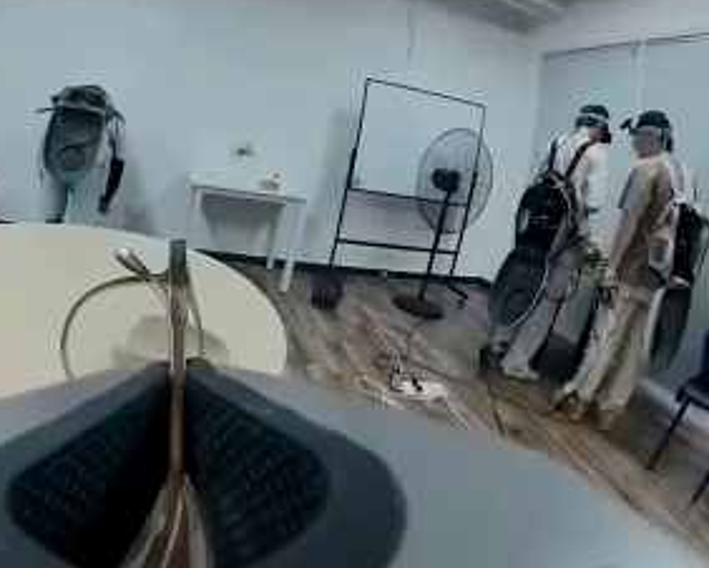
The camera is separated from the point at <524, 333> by 2.46 m.
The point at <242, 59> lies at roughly 2.52 m from the camera.
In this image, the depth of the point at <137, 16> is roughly 2.04 m.
